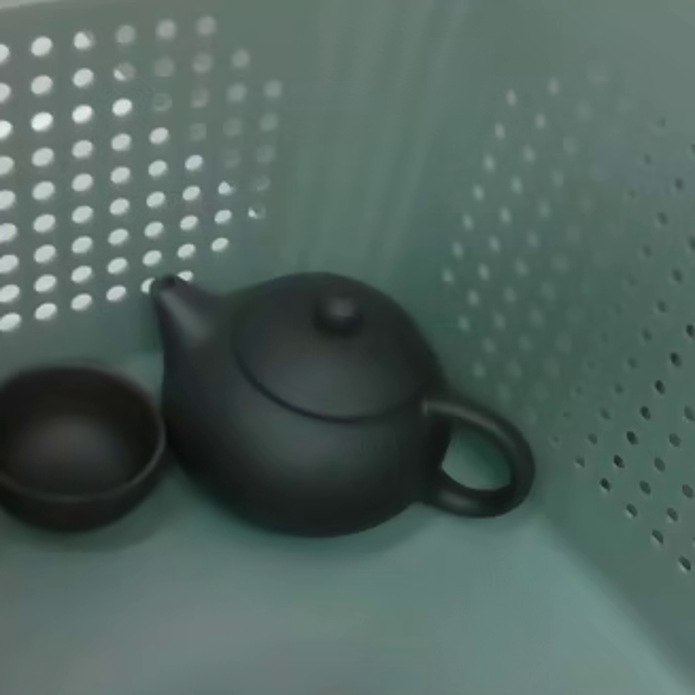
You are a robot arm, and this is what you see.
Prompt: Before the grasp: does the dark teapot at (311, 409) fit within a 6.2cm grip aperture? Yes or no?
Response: no

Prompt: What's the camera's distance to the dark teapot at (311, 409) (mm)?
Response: I'd say 333mm.

